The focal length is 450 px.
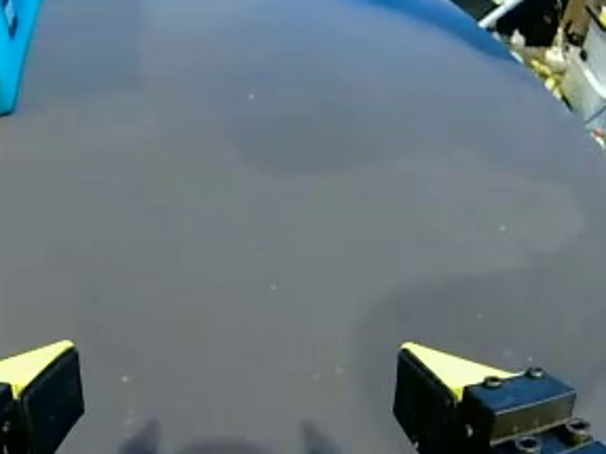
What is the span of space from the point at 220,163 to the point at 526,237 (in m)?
0.272

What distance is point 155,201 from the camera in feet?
1.093

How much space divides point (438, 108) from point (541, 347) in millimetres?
266

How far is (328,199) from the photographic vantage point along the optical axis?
0.355 meters

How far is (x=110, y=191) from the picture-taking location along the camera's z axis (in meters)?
0.334

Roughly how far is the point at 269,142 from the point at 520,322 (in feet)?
0.846

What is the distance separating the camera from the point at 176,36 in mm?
483

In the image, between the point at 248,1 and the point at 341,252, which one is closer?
the point at 341,252

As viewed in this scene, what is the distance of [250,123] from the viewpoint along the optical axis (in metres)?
0.399

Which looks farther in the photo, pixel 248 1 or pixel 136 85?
pixel 248 1

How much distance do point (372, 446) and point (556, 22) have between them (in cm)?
274.4

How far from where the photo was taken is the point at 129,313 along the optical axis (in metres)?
0.275

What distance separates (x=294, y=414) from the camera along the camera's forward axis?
0.824ft

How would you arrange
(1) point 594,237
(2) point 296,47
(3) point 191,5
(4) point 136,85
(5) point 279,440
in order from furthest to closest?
(3) point 191,5 > (2) point 296,47 > (4) point 136,85 > (1) point 594,237 > (5) point 279,440

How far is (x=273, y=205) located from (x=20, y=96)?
308 mm

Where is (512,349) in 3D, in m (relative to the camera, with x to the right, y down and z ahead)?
(0.153, 0.090, 0.292)

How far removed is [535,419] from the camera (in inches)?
2.84

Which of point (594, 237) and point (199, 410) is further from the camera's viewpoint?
point (594, 237)

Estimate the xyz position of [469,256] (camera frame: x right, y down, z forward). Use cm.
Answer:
(13.2, 2.5, 33.7)

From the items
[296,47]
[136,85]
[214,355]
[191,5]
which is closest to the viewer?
[214,355]

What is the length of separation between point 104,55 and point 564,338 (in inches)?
21.21

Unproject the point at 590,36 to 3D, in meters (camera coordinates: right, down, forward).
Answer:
(1.419, -0.844, 1.679)

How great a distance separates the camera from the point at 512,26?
2.102 meters
